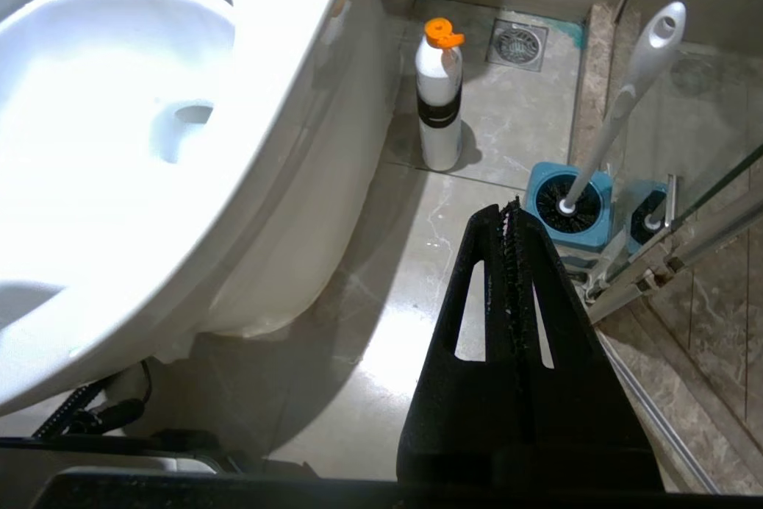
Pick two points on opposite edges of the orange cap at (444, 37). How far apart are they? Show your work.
Actual span ~ 4.0 cm
Edges: (427, 21), (454, 47)
Span in the image = sqrt((454 - 427)**2 + (47 - 21)**2) = 37 px
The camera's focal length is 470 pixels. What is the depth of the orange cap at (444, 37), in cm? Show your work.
Distance = focal length * actual span / span in the image = 470 * 4.0 / 37 = 50.8 cm
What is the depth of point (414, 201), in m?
0.738
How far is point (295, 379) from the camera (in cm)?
65.0
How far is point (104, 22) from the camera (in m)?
0.482
